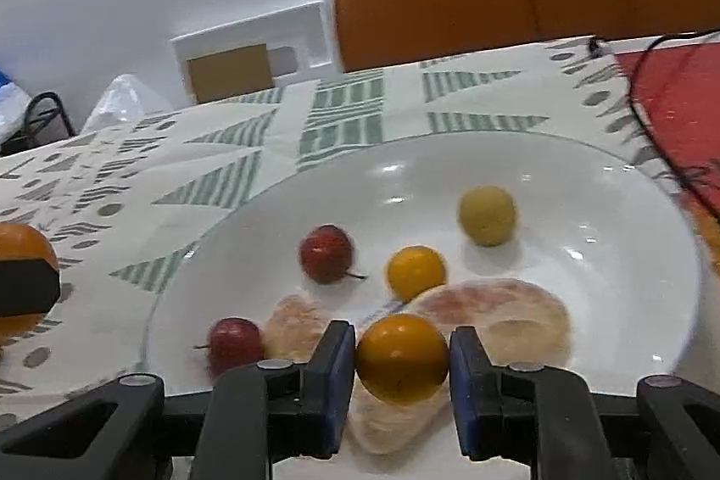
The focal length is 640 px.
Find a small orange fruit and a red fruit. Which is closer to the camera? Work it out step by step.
Small orange fruit: pixel (399, 354), depth ≈ 12.9 cm
Red fruit: pixel (329, 252), depth ≈ 27.7 cm
Comparison: 12.9 < 27.7
Closer: small orange fruit
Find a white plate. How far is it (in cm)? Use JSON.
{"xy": [602, 236], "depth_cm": 25.2}
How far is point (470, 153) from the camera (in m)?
0.31
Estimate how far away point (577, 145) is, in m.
0.28
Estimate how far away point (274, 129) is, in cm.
45.7
